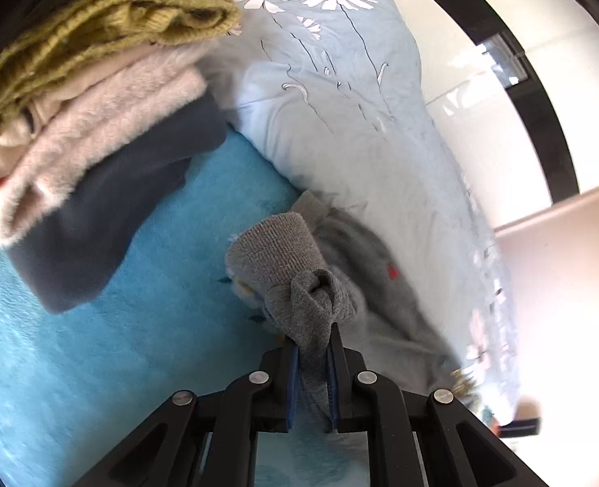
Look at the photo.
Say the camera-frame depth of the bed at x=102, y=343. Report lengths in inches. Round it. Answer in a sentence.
The camera sees the bed at x=102, y=343 at a depth of 6 in.
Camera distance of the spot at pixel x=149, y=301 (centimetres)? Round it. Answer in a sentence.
The spot at pixel x=149, y=301 has a depth from the camera of 20 cm.
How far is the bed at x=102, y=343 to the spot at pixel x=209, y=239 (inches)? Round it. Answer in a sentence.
Going straight from the bed at x=102, y=343 to the spot at pixel x=209, y=239 covers 6 in.
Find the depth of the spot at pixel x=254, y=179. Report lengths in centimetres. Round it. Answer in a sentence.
The spot at pixel x=254, y=179 is at a depth of 31 cm.
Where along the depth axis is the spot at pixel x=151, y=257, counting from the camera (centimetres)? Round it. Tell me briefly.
The spot at pixel x=151, y=257 sits 21 cm from the camera.
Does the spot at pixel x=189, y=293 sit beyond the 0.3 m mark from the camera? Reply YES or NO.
NO
